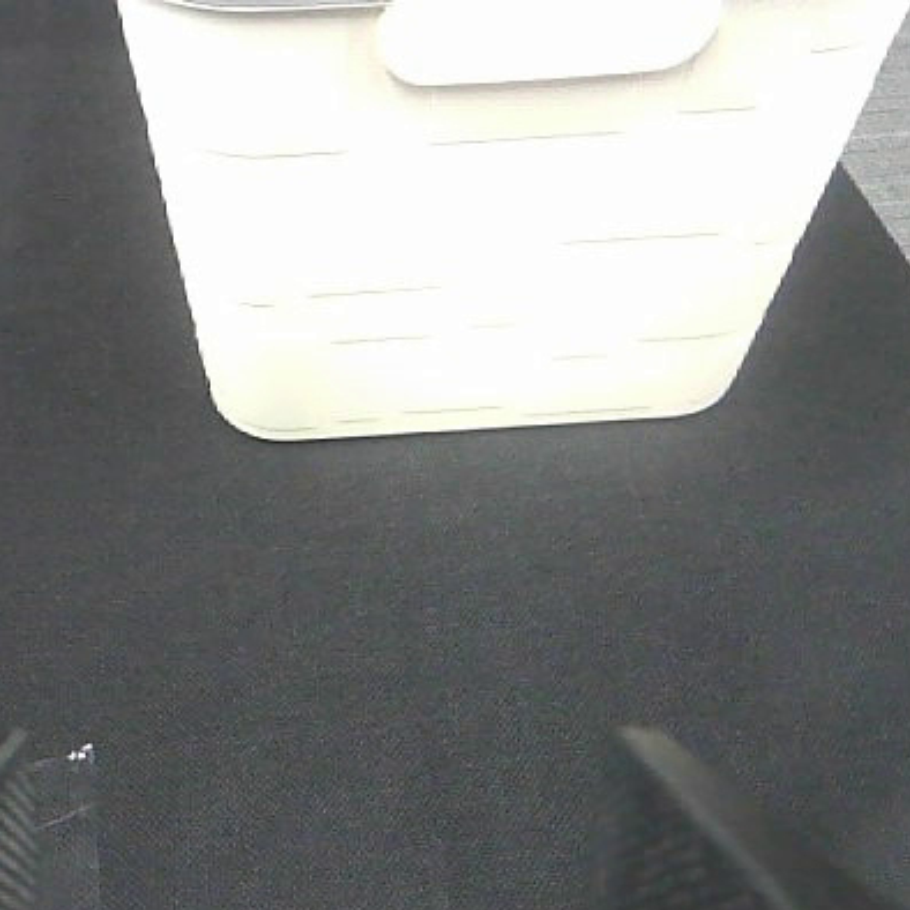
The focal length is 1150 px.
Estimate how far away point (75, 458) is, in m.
0.456
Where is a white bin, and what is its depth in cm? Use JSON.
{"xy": [453, 213], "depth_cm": 36.7}
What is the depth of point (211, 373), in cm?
45.0
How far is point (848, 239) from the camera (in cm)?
52.6
